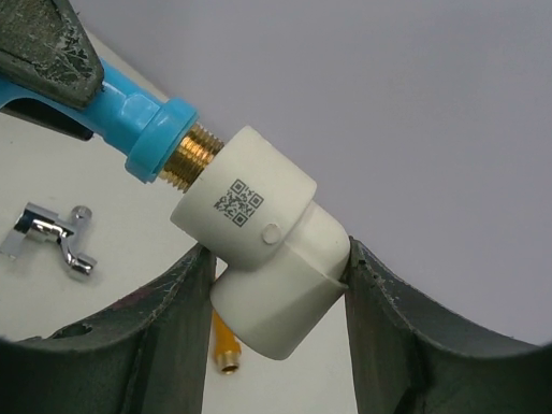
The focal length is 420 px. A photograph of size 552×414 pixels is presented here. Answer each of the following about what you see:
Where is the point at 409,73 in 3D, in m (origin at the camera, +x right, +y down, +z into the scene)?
(0.188, -0.187, 0.578)

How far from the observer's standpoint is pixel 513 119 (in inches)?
21.70

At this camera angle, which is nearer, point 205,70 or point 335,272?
point 335,272

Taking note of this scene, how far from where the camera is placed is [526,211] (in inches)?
23.28

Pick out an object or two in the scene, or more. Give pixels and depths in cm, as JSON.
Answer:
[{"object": "QR code", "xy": [240, 202], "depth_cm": 11.6}, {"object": "elbow fitting", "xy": [277, 281], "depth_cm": 12.2}]

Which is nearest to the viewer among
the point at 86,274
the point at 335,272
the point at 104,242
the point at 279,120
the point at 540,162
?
the point at 335,272

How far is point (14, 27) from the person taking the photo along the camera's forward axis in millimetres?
102

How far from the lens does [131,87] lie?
121mm

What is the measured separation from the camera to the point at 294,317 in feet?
0.406

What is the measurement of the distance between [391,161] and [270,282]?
55.2 cm

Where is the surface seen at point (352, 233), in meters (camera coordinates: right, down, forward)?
(0.130, 0.045, 0.707)

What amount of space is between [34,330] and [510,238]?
610 millimetres

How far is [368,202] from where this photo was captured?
675 mm

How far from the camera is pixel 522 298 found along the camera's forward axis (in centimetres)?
64.3

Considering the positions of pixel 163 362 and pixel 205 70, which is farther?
pixel 205 70

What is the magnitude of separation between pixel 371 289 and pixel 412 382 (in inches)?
1.39

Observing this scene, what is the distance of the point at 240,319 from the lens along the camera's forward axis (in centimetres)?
12.3

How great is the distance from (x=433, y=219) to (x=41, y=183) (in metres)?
0.533
